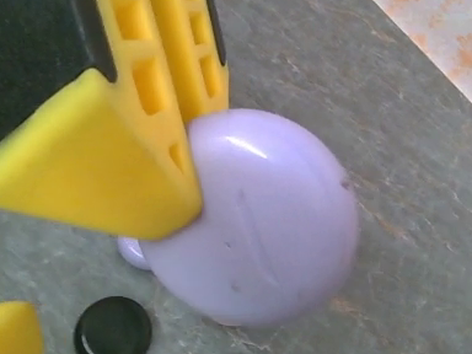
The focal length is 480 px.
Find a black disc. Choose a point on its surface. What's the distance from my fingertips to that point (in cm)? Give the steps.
Where the fingertips would meet: pixel (267, 325), depth: about 9.3 cm
Black disc: pixel (114, 334), depth: about 30.8 cm
Ahead = object depth - fingertip depth = 30.8 - 9.3 = 21.5 cm
Right of the fingertips: about -9.7 cm
Down from the fingertips: about 8.7 cm
Straight-line distance = sqrt(ahead^2 + right^2 + down^2) = sqrt(21.5^2 + (-9.7)^2 + 8.7^2) = 25.1 cm
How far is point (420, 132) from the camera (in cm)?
55.5
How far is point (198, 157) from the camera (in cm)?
9.5
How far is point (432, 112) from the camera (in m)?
0.59
